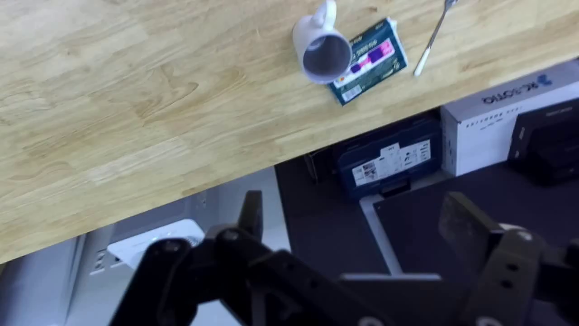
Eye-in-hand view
Question: Estimate the true distance between the dark blue case seen at x=389, y=154 and the point at x=530, y=218.
Answer: 46.7 cm

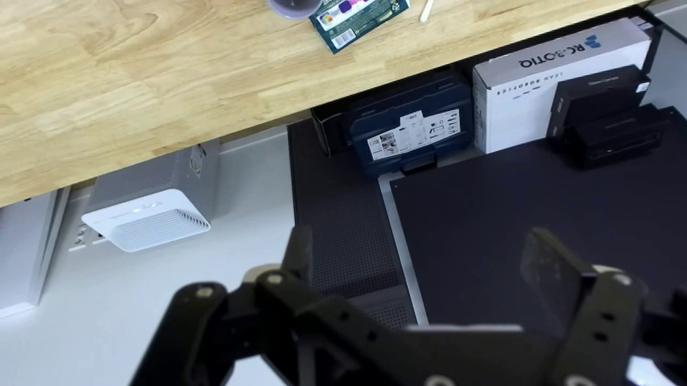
Question: Estimate the true distance between the point at x=146, y=290 and the dark panel seen at x=510, y=214.
Answer: 122.1 cm

